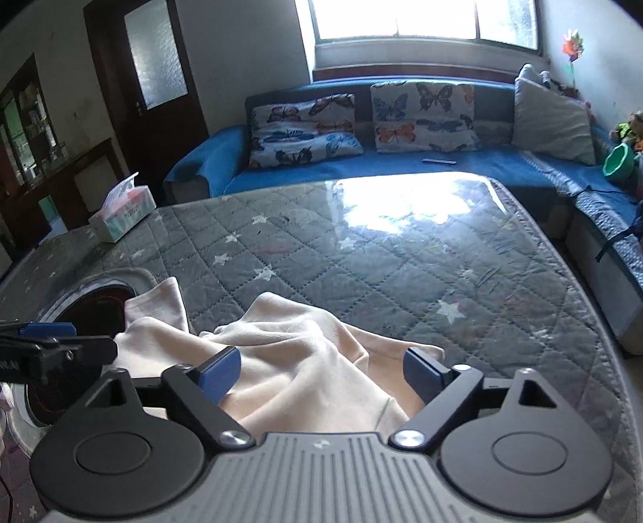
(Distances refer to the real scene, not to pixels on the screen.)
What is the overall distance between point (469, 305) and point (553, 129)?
6.032 ft

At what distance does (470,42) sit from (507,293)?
2.663m

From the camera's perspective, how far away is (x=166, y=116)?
192.2 cm

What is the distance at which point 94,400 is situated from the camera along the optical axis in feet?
0.201

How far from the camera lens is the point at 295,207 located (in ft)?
1.398

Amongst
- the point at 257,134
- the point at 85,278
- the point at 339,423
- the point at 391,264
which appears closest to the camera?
the point at 339,423

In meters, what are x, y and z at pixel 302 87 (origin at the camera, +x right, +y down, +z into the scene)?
(-0.112, -1.142, 1.534)

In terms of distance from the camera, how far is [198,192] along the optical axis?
3.984 ft

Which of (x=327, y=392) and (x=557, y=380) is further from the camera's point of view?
(x=557, y=380)

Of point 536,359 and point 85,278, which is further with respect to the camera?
point 85,278

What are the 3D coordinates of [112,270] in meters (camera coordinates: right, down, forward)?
(-0.338, -0.012, 0.397)

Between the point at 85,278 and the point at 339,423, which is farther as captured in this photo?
the point at 85,278

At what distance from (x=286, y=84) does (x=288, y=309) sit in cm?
185.7

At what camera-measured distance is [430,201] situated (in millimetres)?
386

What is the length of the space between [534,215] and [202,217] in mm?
1386

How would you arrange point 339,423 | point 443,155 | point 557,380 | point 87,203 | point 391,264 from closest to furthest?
point 339,423
point 557,380
point 391,264
point 443,155
point 87,203

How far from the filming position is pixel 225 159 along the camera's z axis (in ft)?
4.509

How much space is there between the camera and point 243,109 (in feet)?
5.662

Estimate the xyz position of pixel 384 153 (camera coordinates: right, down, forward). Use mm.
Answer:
(327, -642, 1428)

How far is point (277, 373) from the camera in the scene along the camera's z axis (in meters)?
0.157

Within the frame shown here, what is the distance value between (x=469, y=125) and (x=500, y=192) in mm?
1385

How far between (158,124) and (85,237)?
202.4 centimetres

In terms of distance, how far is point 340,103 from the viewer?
4.845 feet
